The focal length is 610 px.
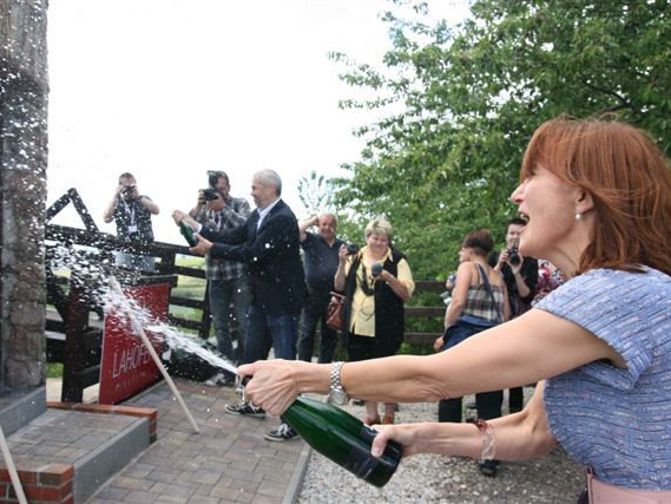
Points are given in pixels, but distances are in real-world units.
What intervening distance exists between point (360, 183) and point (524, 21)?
3.67 meters

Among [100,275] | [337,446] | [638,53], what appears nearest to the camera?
[337,446]

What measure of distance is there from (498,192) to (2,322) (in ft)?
17.9

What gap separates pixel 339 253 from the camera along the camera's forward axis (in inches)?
274

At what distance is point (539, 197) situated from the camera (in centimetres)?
166

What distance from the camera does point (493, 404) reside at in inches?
214

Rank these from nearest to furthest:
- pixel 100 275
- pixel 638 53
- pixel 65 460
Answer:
pixel 65 460
pixel 100 275
pixel 638 53

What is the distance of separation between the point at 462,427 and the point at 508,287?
4253 mm

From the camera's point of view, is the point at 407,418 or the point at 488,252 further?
the point at 407,418

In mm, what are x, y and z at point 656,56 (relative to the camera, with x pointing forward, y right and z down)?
(6184, 3207, -1958)

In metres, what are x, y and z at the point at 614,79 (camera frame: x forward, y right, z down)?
(6.89, 3.12, -1.92)

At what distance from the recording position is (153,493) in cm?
402

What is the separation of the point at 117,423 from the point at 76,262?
1739mm

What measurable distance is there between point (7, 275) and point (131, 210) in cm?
216

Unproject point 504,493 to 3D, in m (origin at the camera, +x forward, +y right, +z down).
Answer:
(5.02, 1.38, 1.98)

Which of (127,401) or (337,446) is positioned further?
(127,401)

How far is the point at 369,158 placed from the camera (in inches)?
555

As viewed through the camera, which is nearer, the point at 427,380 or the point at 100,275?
the point at 427,380

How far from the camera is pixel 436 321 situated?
12.4m

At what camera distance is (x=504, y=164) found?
282 inches

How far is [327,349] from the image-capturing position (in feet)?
24.8

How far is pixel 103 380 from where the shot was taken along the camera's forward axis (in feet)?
16.6

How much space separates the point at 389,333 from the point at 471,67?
3354 mm
